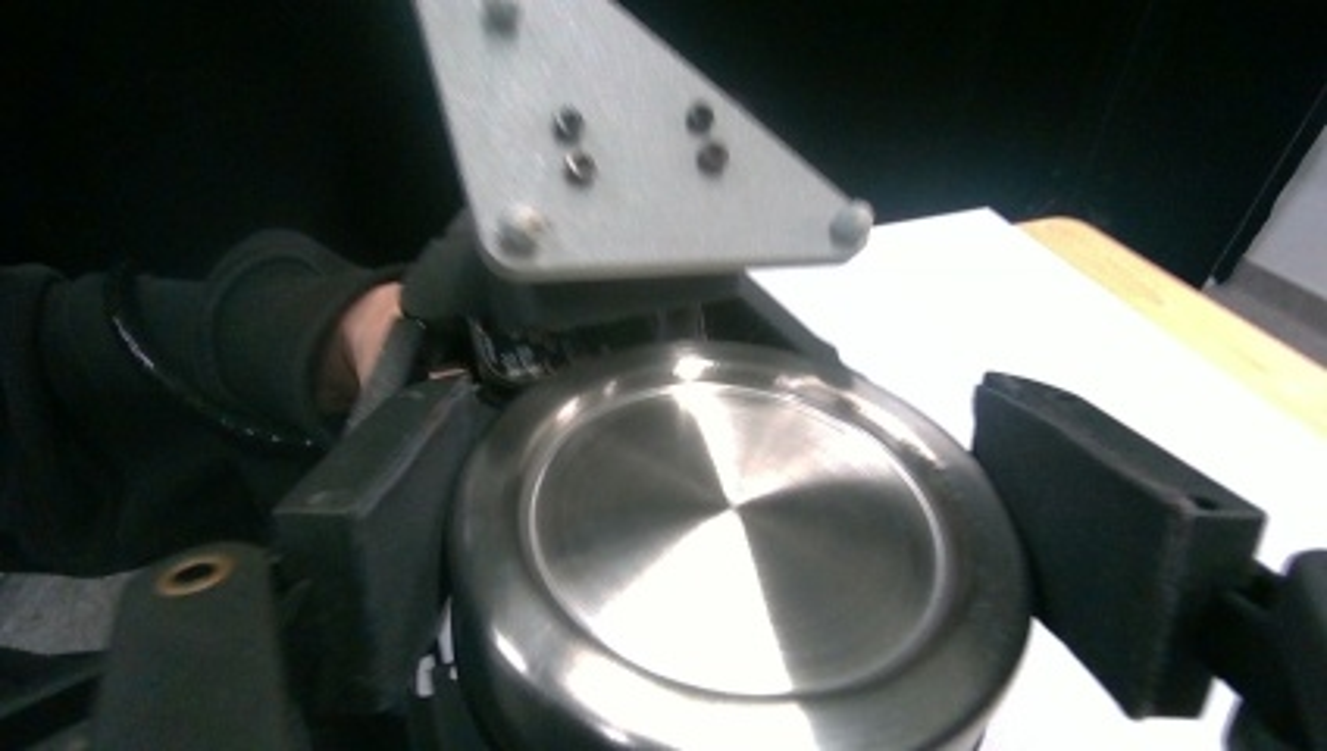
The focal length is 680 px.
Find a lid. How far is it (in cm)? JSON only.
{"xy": [740, 564], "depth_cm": 7.5}
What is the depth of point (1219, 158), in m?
1.38
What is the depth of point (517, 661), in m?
0.07
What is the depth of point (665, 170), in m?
0.10
